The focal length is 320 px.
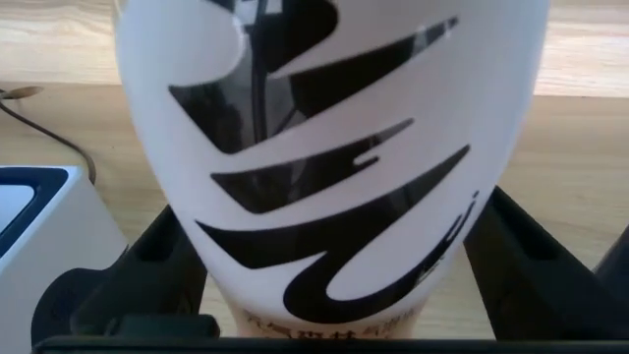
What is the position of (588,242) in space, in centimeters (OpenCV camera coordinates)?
(17.2, 4.1, 20.3)

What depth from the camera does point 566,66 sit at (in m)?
0.35

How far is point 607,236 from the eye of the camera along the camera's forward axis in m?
0.21

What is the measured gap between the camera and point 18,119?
0.33 metres

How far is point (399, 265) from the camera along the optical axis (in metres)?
0.06

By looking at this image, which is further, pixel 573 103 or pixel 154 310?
pixel 573 103

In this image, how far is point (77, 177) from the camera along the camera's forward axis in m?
0.15

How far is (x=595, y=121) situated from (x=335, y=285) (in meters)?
0.39

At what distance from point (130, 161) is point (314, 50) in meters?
0.30

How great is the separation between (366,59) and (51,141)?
0.39m

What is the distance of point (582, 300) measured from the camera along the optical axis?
0.221 feet

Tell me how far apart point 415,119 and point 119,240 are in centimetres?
19.3

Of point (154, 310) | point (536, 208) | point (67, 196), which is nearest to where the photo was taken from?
point (154, 310)

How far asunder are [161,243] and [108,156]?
26.3 cm

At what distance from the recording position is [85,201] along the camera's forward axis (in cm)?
15.9

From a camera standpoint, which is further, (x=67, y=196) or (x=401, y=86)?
(x=67, y=196)

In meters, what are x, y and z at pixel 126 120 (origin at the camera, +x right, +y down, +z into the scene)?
(-0.209, -0.063, 0.356)

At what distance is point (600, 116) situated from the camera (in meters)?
0.33

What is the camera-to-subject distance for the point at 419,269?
66mm

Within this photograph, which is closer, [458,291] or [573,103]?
[458,291]

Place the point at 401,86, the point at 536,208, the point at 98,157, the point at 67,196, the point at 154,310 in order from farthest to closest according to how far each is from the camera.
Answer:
the point at 98,157 > the point at 536,208 > the point at 67,196 > the point at 154,310 > the point at 401,86

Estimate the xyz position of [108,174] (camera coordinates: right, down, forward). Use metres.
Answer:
(-0.175, -0.002, 0.273)

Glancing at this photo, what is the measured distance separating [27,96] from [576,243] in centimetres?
59.8
